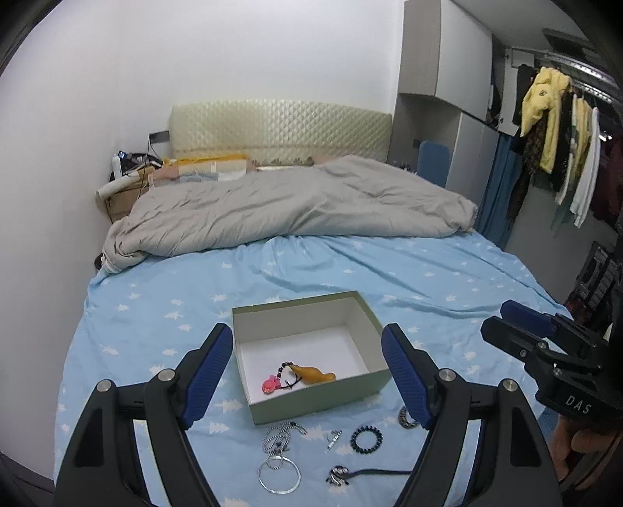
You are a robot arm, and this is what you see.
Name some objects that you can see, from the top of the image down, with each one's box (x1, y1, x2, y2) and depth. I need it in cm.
1. blue chair: [416, 140, 450, 188], 161.0 cm
2. white bottle: [112, 154, 123, 180], 111.6 cm
3. gray blanket: [103, 156, 477, 273], 110.1 cm
4. green white box: [232, 291, 391, 424], 50.3 cm
5. dark beaded bracelet: [398, 406, 419, 429], 33.1 cm
6. silver chain necklace: [262, 421, 307, 470], 30.7 cm

